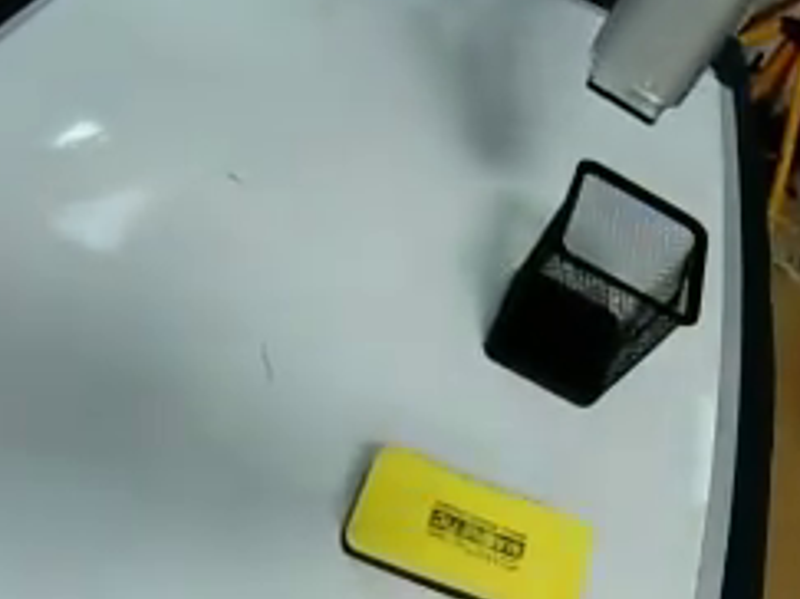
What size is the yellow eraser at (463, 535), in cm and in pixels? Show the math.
Actual size ≈ 11.1 cm
Edges: (358, 493), (581, 584)
Size in the image = √((581 - 358)² + (584 - 493)²) = 241 px
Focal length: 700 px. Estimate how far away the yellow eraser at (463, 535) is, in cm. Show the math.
Distance = focal length · actual size / size in the image = 700 · 11.1 / 241 = 32.2 cm
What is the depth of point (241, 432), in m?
0.320
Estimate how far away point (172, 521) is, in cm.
29.0
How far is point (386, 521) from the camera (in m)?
0.297
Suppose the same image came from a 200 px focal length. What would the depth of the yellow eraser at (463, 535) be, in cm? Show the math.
Distance = focal length · actual size / size in the image = 200 · 11.1 / 241 = 9.2 cm
